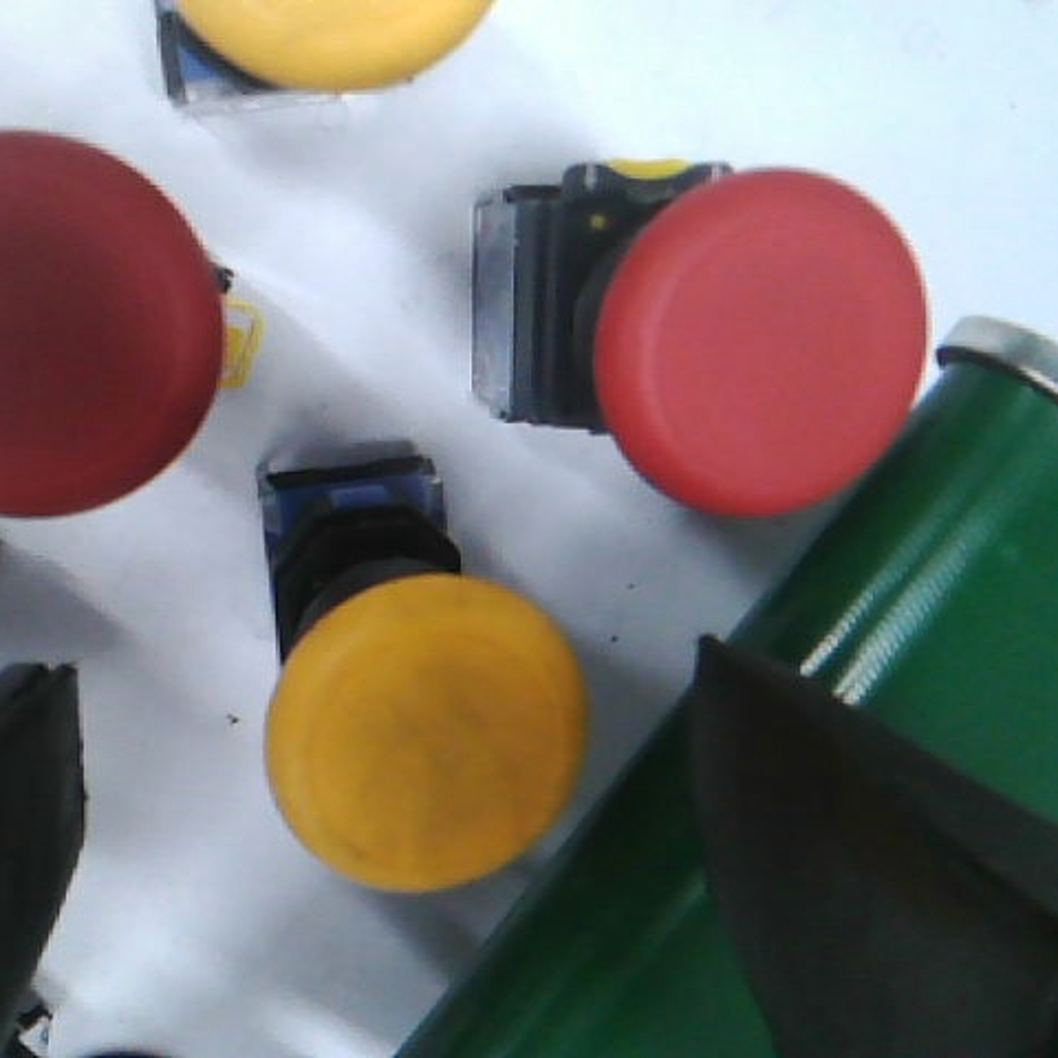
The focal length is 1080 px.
The z-distance from the camera to the yellow button at 424,728 is 12.2 cm.
The z-distance from the camera to the red button at 23,307 is 10.5 cm.
The span of the yellow button at 424,728 from edge to edge is 3.7 cm.
